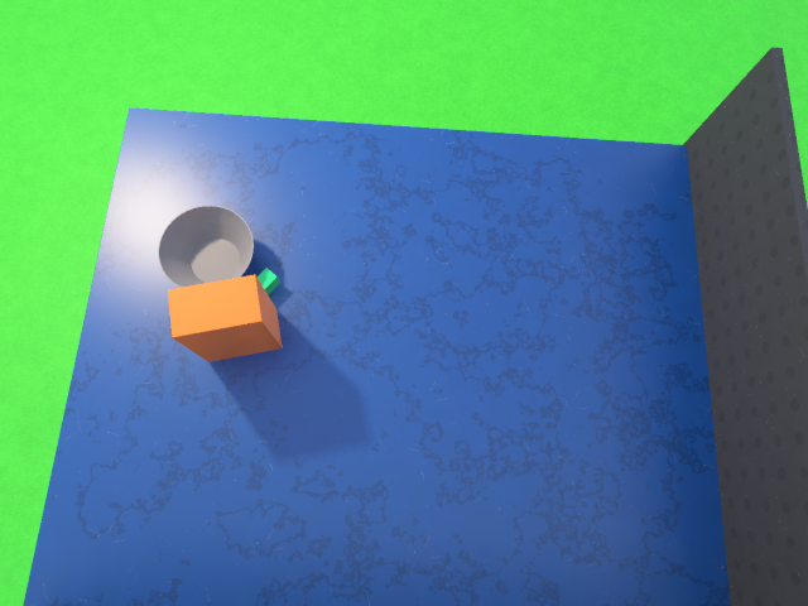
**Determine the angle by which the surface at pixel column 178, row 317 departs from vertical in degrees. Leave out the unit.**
90

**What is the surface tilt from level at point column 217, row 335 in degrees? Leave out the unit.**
89

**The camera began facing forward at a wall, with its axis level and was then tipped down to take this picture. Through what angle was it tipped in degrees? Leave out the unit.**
73

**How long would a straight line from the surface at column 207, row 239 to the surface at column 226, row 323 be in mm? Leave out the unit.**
338

